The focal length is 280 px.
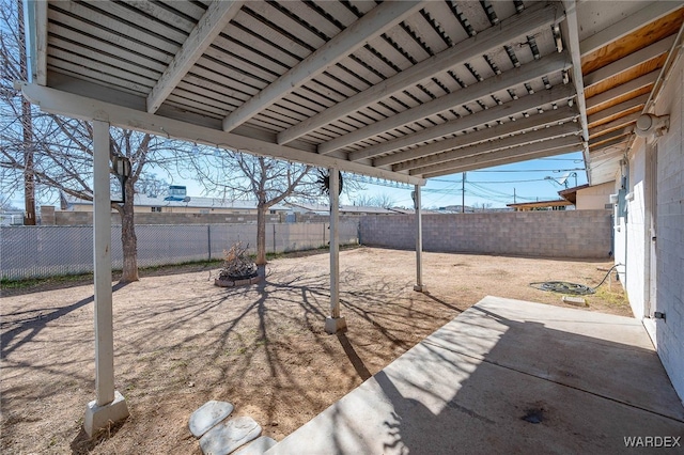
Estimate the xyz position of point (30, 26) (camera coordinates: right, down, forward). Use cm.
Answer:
(-151, -98, 137)

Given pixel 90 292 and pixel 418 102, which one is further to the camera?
pixel 90 292

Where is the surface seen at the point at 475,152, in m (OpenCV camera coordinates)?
(1.71, -0.97, 3.64)

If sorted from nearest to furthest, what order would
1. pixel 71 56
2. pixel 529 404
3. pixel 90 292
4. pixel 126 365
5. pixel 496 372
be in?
pixel 71 56, pixel 529 404, pixel 496 372, pixel 126 365, pixel 90 292

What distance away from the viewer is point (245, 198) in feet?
32.0

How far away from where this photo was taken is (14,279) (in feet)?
21.7

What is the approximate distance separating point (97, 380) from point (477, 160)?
4.70 meters

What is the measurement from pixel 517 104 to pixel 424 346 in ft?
7.89

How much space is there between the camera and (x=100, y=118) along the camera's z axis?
198 cm

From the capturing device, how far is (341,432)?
1739 millimetres

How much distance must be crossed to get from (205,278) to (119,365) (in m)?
4.70

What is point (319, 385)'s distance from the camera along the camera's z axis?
252cm

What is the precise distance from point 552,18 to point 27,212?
35.3 feet

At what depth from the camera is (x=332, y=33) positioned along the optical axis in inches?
61.3

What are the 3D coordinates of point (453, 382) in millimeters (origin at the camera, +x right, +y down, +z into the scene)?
(881, 1227, 2232)

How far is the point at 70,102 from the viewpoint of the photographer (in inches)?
72.9

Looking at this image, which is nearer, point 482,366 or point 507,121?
point 482,366

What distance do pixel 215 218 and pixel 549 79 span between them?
1376 centimetres

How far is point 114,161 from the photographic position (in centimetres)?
212

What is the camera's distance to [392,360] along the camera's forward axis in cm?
293

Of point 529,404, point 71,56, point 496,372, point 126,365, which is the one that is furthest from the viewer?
point 126,365

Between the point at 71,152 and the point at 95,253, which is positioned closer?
the point at 95,253

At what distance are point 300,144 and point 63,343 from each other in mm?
3829
